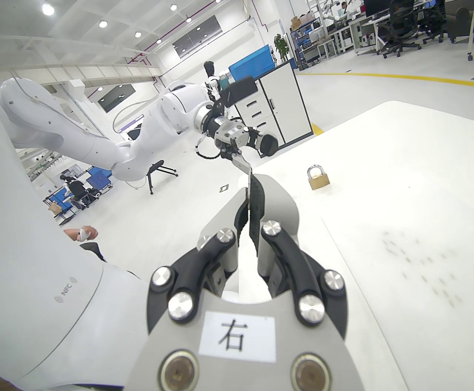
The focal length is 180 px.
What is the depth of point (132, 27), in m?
4.49
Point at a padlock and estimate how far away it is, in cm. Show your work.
Location: (317, 178)
Edges: (308, 180), (325, 173)
Size in pixels = √((325 − 308)² + (180 − 173)²) = 18 px
Actual size ≈ 4.1 cm
Depth = focal length × actual size ÷ size in pixels = 180 × 4.1 ÷ 18 = 41.0 cm
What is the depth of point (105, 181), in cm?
450.0
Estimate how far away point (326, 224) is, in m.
0.35
